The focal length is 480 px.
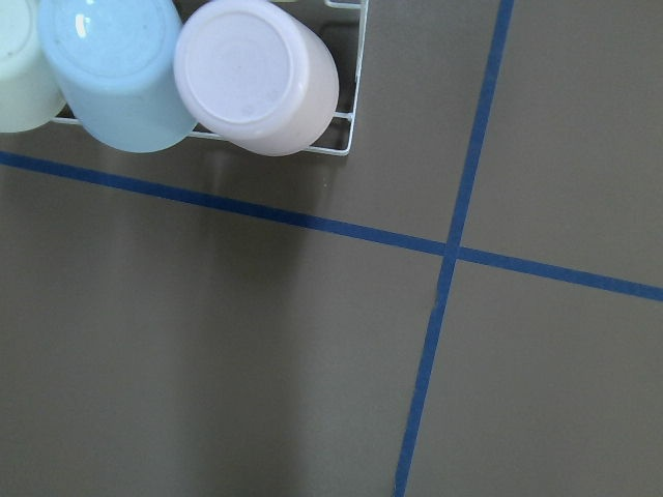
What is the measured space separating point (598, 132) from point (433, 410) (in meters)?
0.241

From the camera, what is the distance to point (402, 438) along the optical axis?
36.4 cm

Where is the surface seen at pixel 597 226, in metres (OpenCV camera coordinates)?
(0.196, -0.015, 0.355)

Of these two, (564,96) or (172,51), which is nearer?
(172,51)

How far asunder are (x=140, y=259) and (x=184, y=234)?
0.128 feet

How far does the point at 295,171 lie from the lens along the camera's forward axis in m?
0.359

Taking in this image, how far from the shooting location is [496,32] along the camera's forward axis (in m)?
0.352

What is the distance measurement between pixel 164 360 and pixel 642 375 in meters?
0.362

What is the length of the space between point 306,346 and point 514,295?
0.161 m

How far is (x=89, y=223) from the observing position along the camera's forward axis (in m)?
0.363

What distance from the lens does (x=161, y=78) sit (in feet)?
0.670

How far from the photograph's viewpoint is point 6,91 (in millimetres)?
220

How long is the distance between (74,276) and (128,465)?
151 mm

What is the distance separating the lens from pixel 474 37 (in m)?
0.352

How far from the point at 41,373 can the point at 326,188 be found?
26.1 centimetres

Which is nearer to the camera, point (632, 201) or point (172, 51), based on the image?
point (172, 51)

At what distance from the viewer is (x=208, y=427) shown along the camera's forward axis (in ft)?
1.203

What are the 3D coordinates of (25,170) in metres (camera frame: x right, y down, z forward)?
(-0.233, -0.058, 0.363)

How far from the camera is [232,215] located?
361 millimetres

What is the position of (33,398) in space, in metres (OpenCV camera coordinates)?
(-0.231, 0.117, 0.369)
